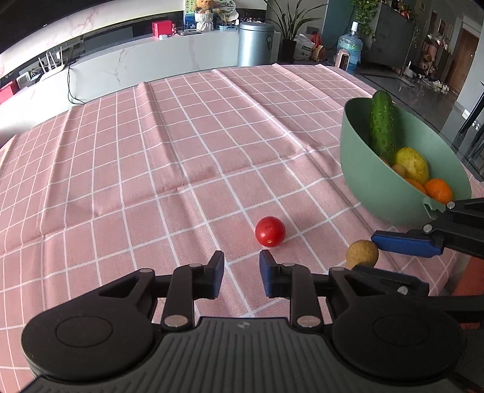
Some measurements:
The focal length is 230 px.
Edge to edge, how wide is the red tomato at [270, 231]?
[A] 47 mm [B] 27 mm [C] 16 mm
[B]
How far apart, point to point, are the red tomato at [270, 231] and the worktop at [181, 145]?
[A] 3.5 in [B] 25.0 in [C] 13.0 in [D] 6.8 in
[D]
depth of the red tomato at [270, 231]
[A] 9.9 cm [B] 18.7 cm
[B]
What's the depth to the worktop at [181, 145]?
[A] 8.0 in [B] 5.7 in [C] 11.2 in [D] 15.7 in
[C]
